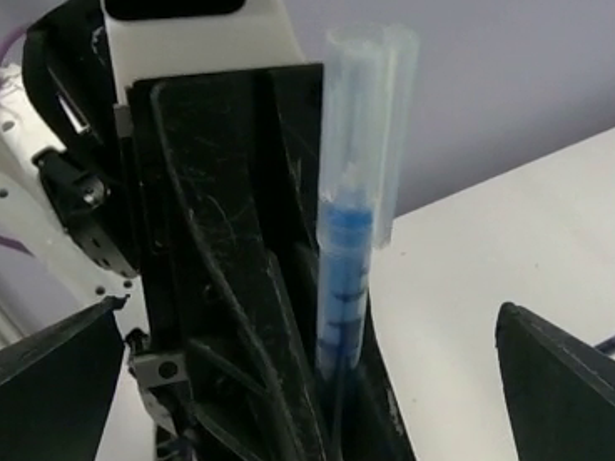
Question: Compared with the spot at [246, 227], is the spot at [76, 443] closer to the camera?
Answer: Yep.

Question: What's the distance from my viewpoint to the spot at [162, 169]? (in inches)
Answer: 7.1 inches.

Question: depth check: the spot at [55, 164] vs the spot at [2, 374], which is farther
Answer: The spot at [55, 164].

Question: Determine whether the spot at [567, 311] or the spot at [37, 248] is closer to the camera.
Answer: The spot at [37, 248].

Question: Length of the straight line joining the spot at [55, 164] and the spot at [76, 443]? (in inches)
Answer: 9.3 inches.

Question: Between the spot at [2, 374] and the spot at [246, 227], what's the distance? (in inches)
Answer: 3.1 inches.

